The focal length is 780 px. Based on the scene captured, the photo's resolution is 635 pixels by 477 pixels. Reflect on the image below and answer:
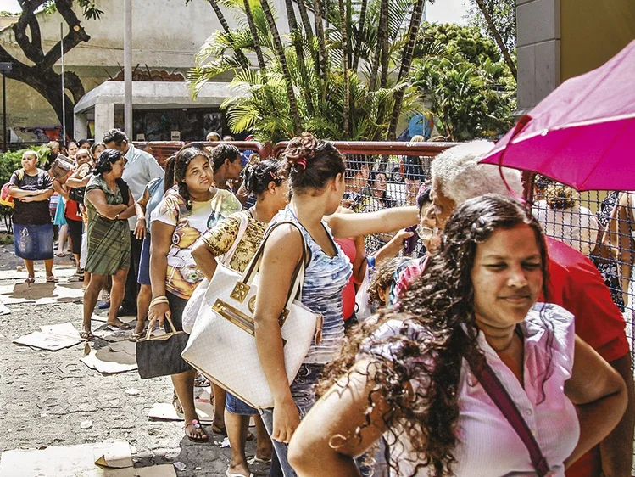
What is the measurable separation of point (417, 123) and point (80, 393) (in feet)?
42.3

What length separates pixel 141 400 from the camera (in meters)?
6.36

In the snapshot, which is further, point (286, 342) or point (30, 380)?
point (30, 380)

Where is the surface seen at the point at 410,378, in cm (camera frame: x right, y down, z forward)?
(22, 33, 185)

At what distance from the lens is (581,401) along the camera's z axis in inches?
88.2

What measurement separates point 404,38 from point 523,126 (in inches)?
539

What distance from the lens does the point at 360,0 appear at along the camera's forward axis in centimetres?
1780

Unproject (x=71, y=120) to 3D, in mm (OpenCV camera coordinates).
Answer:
(-9873, -4749, 31354)

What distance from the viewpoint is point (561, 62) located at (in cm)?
944

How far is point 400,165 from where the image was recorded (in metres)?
4.73

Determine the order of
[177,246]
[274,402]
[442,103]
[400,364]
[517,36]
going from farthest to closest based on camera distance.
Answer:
[442,103]
[517,36]
[177,246]
[274,402]
[400,364]

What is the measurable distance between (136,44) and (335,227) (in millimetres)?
28189

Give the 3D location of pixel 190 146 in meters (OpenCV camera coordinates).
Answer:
(-0.98, -0.71, 6.00)

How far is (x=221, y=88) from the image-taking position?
22295 mm

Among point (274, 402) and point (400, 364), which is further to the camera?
point (274, 402)

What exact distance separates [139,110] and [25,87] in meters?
8.43

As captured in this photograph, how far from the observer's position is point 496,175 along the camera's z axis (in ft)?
8.72

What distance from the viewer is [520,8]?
393 inches

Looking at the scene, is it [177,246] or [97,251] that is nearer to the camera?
[177,246]

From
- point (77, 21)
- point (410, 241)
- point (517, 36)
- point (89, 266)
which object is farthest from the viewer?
point (77, 21)

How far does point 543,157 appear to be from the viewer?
2.61 meters

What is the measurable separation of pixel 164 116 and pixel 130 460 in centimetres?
2154

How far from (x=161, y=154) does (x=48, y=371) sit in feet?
16.3
